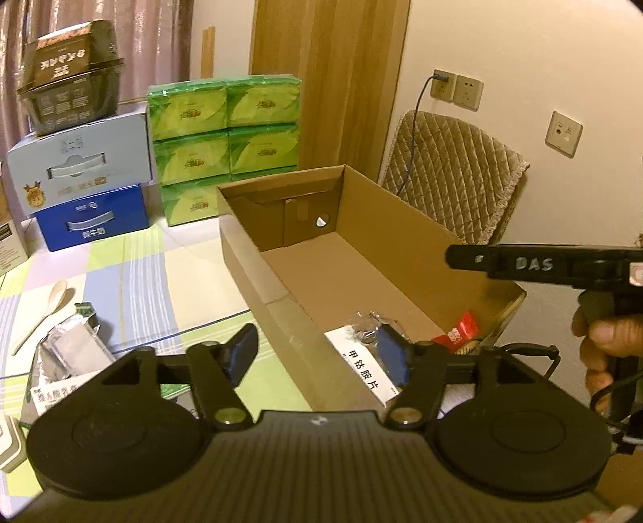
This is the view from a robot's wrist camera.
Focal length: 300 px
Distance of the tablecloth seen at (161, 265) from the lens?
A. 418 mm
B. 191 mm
A.

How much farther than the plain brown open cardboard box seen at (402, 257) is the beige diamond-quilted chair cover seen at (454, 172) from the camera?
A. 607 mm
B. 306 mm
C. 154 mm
B.

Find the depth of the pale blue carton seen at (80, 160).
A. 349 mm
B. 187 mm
A.

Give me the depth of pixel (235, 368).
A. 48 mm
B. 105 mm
B.

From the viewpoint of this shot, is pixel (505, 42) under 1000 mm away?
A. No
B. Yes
B.

